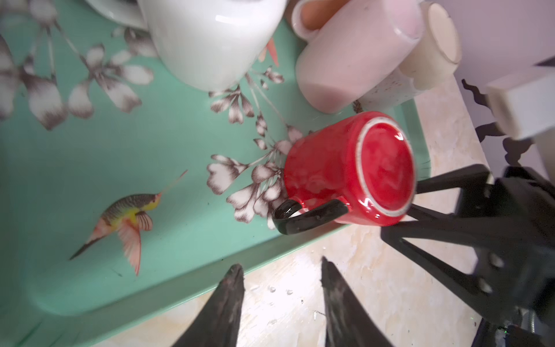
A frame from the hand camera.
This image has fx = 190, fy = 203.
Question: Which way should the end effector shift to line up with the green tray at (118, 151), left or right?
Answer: Left

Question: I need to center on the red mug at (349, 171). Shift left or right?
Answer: Right

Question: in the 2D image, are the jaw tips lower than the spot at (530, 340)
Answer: No

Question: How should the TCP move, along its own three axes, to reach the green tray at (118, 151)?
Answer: 0.119 m left / 0.033 m up / 0.071 m forward

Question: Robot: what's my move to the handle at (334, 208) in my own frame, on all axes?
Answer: 0.038 m right / 0.003 m up / 0.046 m forward

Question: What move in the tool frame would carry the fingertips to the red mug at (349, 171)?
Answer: 0.048 m right / 0.025 m up / 0.056 m forward

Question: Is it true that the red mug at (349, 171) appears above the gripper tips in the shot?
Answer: Yes

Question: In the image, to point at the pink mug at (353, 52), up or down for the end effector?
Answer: Up

